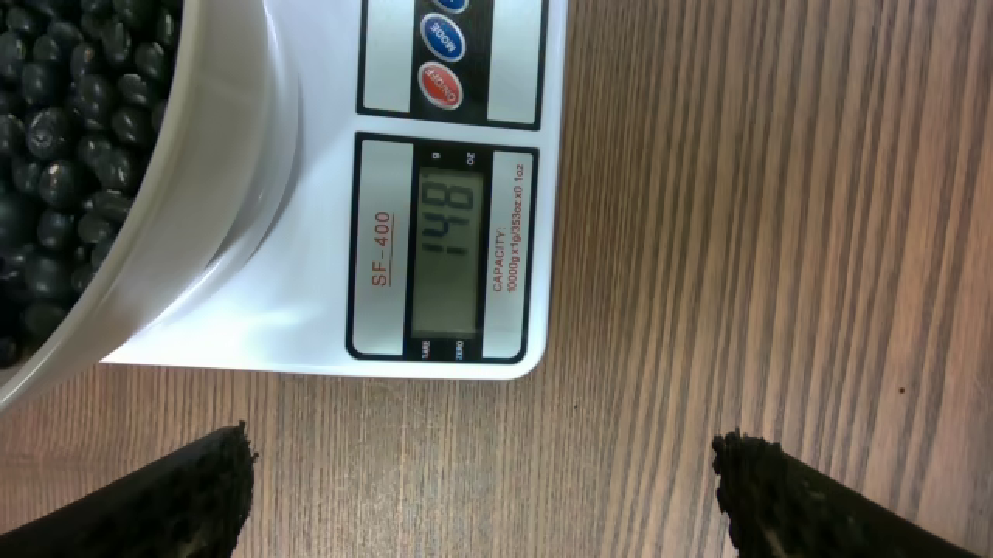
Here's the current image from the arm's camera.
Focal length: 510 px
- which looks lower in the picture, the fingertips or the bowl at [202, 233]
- the fingertips
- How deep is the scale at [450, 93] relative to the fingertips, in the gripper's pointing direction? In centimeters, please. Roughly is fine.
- around 9 cm
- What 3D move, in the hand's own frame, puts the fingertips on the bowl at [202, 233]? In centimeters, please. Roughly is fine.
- left: 5 cm, up: 4 cm, forward: 2 cm
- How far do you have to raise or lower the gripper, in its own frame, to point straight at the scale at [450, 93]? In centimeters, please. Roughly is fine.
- up: 6 cm
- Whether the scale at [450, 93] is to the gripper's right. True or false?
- false
